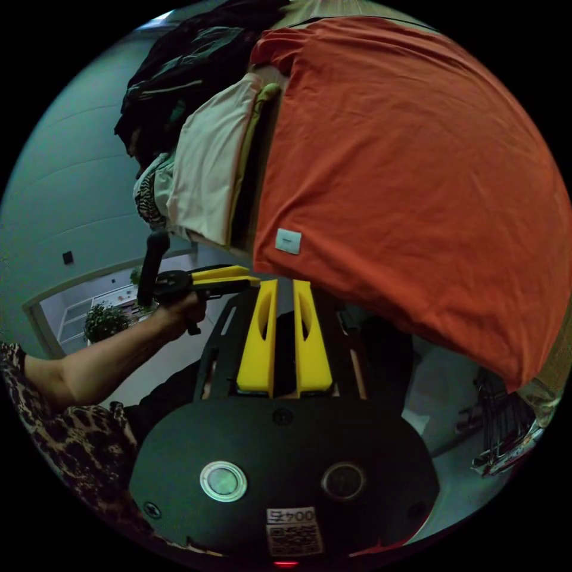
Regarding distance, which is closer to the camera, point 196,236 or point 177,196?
point 177,196

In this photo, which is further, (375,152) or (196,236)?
(196,236)

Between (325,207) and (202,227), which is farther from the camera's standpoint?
(202,227)

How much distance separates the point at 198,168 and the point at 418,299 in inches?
17.33

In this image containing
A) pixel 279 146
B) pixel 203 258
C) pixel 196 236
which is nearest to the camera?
pixel 279 146

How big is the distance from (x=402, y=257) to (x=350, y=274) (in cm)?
7.1

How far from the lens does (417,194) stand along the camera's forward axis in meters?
0.134

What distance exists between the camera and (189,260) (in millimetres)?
1911

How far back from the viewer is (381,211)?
6.58 inches

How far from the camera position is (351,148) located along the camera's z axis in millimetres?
158

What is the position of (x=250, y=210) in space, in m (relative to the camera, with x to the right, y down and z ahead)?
(-0.068, -0.149, 0.286)

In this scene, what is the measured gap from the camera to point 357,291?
21.2cm

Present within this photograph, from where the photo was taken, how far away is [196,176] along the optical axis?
27.0 centimetres

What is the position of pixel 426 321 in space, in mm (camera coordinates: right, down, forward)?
(174, 40, 161)

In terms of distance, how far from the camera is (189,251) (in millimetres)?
1547

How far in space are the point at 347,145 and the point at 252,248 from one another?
0.779 ft

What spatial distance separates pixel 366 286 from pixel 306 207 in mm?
139

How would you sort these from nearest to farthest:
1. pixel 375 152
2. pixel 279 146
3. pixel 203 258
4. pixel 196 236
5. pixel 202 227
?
pixel 375 152
pixel 279 146
pixel 202 227
pixel 196 236
pixel 203 258

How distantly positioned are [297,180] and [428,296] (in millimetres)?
240

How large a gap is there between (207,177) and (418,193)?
13.59 inches

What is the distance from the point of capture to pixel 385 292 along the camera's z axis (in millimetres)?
188

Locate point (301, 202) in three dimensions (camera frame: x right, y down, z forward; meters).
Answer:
(0.022, -0.127, 0.225)

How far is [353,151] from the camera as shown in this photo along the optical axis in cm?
15.9
